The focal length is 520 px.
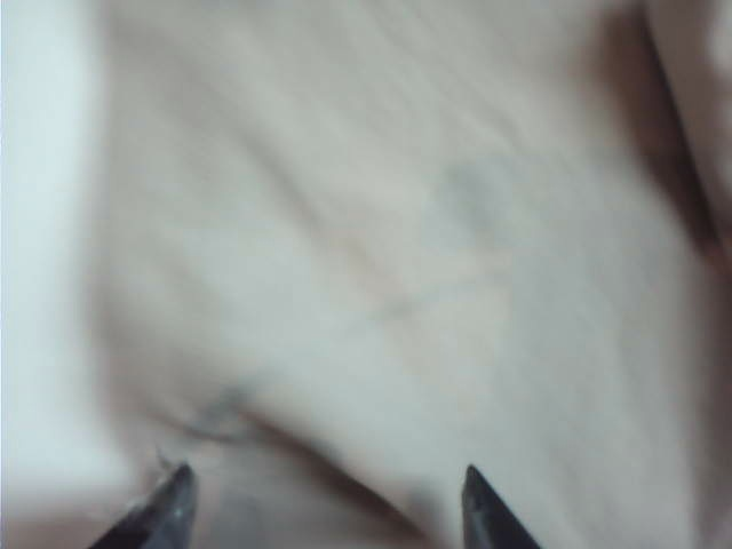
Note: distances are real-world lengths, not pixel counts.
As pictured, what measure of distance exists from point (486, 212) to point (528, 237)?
0.015 m

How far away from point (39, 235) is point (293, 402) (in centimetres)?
7.0

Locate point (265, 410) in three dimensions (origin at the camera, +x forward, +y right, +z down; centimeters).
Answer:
(13.0, -2.7, 3.3)

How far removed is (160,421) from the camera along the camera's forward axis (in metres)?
0.123

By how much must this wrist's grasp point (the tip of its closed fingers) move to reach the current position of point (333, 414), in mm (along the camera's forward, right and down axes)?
(39, -2, -2)

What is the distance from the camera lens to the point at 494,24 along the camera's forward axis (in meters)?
0.145

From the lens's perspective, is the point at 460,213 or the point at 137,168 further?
the point at 460,213

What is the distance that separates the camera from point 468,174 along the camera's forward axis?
143 millimetres

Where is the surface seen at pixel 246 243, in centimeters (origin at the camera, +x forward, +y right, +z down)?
(12.8, -3.2, -0.8)

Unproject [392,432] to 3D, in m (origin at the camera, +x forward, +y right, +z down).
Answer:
(0.138, 0.005, 0.042)

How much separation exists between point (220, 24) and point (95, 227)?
0.186 feet

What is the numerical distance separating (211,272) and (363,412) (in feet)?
0.173

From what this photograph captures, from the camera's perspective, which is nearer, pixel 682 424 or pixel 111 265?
pixel 111 265

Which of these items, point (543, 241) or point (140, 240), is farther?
point (543, 241)

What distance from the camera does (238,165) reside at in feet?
0.418

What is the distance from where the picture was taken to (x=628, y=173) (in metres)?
0.156

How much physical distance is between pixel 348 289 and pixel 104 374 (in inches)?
2.37

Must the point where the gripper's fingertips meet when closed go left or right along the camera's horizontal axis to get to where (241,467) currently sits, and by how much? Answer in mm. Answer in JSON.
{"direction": "left", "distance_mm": 24}

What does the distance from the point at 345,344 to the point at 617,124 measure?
0.103 meters

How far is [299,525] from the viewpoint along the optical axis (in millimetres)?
132

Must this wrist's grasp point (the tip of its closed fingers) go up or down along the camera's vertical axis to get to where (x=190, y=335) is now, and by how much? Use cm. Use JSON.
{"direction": "up", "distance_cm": 2.4}

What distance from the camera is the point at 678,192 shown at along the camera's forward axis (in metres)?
0.160

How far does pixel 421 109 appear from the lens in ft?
0.458

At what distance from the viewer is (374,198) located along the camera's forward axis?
0.448 feet

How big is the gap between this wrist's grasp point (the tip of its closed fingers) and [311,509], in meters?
0.044
